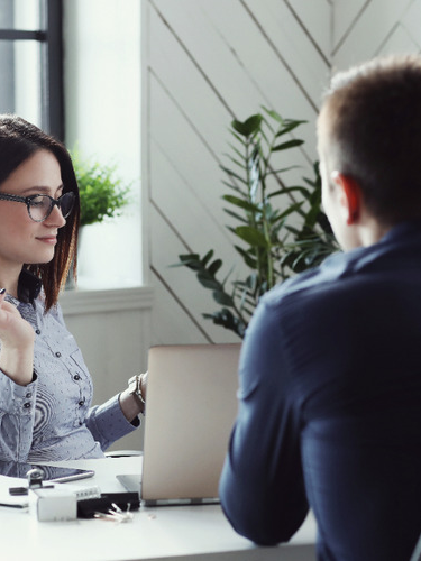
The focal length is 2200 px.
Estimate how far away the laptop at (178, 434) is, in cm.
303.0
